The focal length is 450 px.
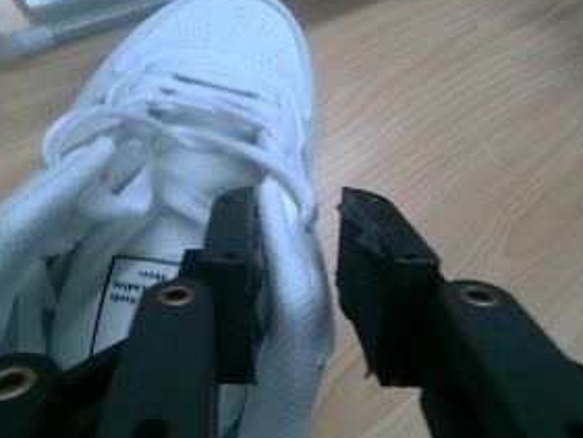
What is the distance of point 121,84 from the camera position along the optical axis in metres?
0.140

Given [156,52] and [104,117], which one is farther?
[156,52]

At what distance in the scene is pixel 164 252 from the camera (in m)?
0.121

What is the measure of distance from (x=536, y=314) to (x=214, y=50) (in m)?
0.195

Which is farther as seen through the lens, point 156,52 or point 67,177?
point 156,52

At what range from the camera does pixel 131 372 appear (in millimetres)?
56

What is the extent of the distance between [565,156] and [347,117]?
14.6cm

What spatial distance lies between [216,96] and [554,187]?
23.0 cm

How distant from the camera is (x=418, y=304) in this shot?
0.263ft

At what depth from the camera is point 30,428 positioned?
49 millimetres

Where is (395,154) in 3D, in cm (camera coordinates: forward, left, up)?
(25.7, -5.7, 3.6)

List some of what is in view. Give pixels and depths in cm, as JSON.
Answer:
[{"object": "white sneaker", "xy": [218, 65], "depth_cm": 16.1}]

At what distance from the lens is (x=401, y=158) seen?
0.257m

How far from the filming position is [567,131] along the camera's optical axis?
12.26 inches

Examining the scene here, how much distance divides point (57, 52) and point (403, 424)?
24.3cm

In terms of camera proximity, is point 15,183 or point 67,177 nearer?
point 67,177

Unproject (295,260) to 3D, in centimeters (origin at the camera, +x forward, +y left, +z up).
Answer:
(9.9, -0.1, -0.9)

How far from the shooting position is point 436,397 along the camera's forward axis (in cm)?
7.5
